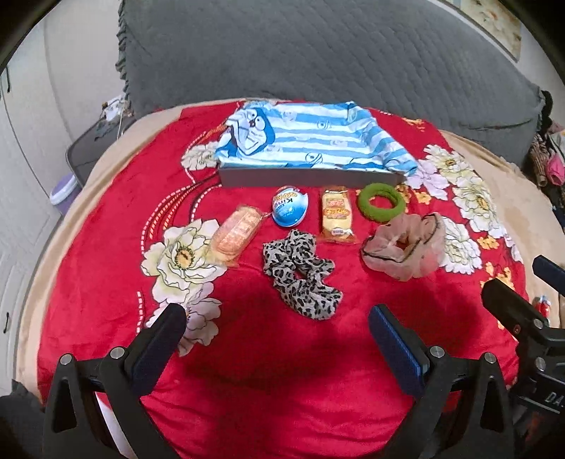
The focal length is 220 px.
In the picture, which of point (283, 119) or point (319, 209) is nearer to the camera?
point (319, 209)

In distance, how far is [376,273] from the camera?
0.820 feet

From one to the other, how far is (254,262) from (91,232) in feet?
0.958

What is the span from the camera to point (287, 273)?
22.1 centimetres

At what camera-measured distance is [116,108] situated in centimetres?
70.5

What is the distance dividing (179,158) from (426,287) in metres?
0.469

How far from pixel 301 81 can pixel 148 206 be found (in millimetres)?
620

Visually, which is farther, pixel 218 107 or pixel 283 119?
pixel 218 107

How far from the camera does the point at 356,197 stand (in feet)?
1.066

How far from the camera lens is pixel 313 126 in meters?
0.461

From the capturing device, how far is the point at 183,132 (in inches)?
17.52

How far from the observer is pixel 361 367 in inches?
7.15

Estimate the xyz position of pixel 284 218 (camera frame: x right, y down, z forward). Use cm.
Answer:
(0.7, -3.1, 28.2)

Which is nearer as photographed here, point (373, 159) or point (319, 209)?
point (319, 209)

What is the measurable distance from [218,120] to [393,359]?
571 mm

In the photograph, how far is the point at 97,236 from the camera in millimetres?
266

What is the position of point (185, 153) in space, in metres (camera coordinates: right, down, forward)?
(-0.184, -0.175, 0.378)

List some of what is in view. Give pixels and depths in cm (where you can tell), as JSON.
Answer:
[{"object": "purple bin", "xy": [64, 191]}, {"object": "dark side table", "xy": [92, 148]}, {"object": "red floral blanket", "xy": [318, 353], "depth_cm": 19.4}, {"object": "grey quilted headboard", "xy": [318, 53]}, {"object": "orange biscuit pack", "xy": [235, 235], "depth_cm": 26.2}, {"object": "beige sheer scrunchie", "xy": [406, 247], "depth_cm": 23.6}]
